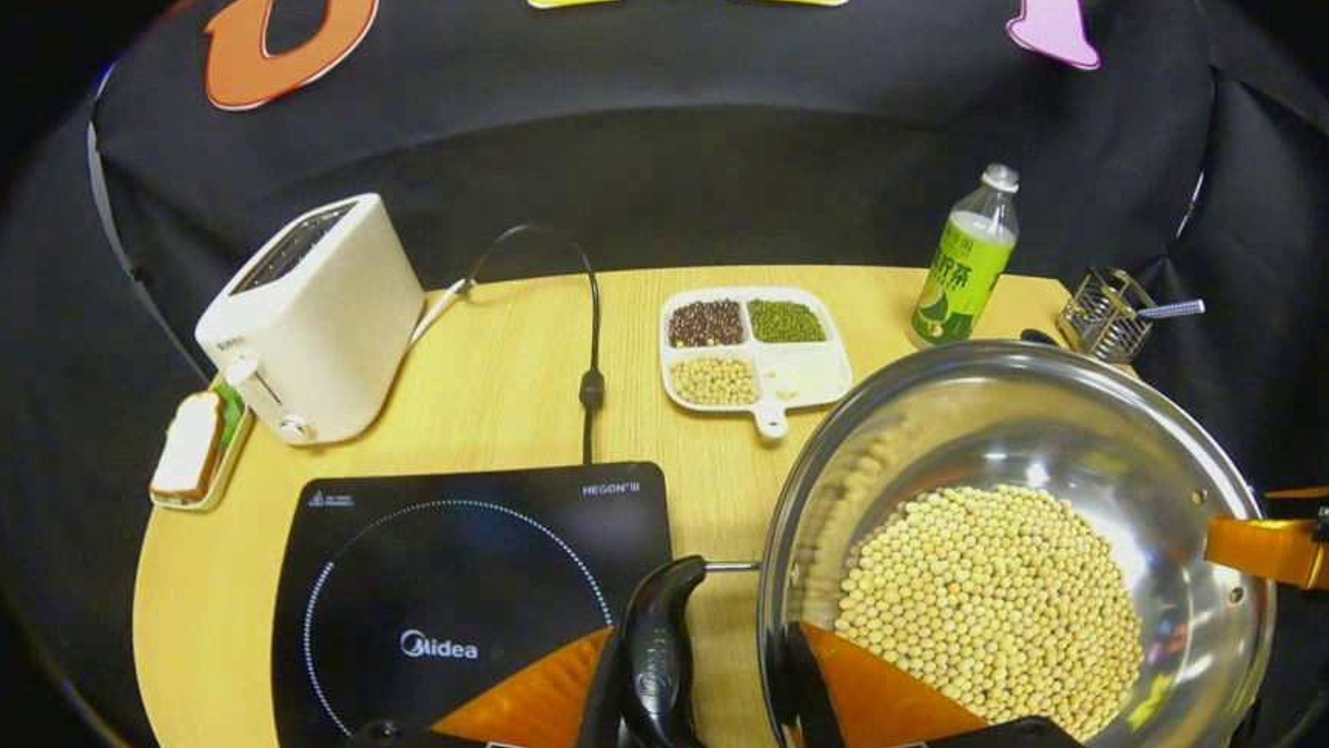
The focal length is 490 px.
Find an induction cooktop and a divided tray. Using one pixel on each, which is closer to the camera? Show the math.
Induction cooktop: at (450, 585), depth ≈ 21.7 cm
Divided tray: at (804, 377), depth ≈ 37.1 cm
Compare the depths: 21.7 < 37.1
Closer: induction cooktop
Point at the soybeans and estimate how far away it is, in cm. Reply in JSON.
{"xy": [996, 602], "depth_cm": 19.4}
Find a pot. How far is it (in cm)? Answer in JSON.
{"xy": [1126, 477], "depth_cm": 20.9}
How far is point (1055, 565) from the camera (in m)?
0.203
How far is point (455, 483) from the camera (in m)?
0.256
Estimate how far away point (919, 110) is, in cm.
44.7
